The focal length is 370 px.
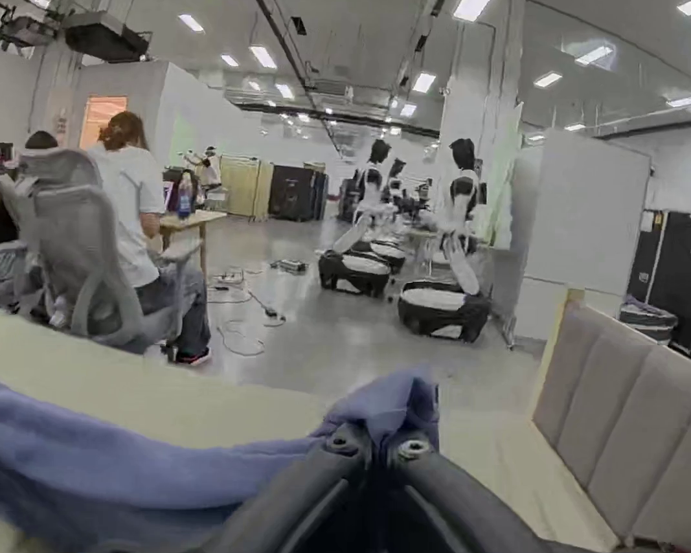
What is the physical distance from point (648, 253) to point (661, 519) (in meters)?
4.044

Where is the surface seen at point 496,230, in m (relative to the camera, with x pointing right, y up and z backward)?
(1.353, 0.409, -3.107)

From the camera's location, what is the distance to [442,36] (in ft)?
17.732

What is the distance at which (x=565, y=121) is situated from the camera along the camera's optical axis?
591.9 cm

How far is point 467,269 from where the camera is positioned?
8.883ft

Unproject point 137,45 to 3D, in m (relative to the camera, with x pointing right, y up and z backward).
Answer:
(-3.931, 4.110, -5.208)

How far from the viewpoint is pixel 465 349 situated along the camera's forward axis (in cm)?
255.0

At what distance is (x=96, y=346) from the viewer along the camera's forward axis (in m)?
0.915

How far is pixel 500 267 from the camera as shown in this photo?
3174mm

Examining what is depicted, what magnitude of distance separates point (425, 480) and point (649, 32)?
7553 mm

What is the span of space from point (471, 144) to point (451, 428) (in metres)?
2.311

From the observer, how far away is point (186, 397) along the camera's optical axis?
0.803 metres

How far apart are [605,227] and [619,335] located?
7.770 feet

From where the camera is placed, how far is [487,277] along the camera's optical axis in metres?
3.318

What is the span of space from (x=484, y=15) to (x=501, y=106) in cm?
158.7

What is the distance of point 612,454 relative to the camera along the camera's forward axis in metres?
0.520

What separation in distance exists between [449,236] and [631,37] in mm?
6021

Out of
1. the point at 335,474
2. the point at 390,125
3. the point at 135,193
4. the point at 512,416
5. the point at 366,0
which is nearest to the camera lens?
the point at 335,474

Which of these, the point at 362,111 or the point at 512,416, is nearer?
the point at 512,416

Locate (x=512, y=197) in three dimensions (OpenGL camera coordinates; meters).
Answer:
(1.539, 0.735, -3.119)

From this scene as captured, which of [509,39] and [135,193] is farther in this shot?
[509,39]

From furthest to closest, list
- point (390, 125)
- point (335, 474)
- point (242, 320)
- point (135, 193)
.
point (390, 125), point (242, 320), point (135, 193), point (335, 474)

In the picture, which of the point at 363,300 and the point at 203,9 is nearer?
the point at 363,300
